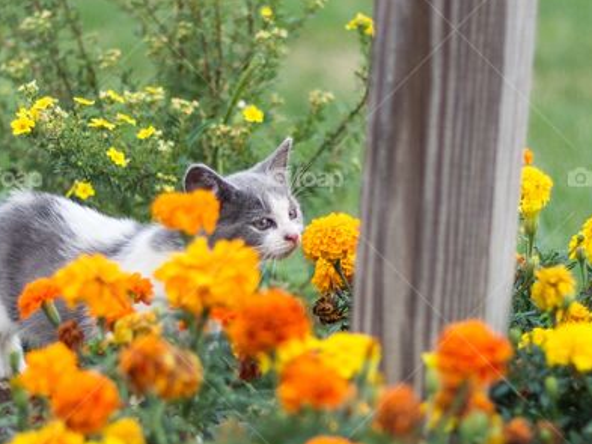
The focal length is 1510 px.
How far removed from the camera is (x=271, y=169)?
11.9ft

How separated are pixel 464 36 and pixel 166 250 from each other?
108cm

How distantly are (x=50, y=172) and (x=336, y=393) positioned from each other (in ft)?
6.36

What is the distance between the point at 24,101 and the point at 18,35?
486mm

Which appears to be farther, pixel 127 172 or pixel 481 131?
pixel 127 172

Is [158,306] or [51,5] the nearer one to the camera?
[158,306]

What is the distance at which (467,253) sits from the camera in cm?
251

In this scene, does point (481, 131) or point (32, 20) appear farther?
point (32, 20)

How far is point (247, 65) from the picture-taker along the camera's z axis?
156 inches

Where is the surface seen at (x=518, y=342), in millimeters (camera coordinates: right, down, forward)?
(415, 224, 2824)

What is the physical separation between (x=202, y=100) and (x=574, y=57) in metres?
4.44

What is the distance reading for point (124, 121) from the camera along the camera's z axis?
3.61 meters

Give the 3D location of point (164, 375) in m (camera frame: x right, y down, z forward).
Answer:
(-0.20, 0.24, 2.35)

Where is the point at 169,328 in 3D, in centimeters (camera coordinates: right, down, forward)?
(-24, 20, 281)

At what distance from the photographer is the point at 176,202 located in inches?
98.8

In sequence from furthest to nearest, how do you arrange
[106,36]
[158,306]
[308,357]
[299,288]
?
1. [106,36]
2. [299,288]
3. [158,306]
4. [308,357]

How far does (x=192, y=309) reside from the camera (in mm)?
2485

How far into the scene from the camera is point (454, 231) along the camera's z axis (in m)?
2.50

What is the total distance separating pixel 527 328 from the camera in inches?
123

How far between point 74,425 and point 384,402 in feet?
1.56

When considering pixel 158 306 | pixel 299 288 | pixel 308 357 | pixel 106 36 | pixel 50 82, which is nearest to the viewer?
pixel 308 357

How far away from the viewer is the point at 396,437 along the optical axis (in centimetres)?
225

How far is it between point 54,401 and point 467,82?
828 millimetres
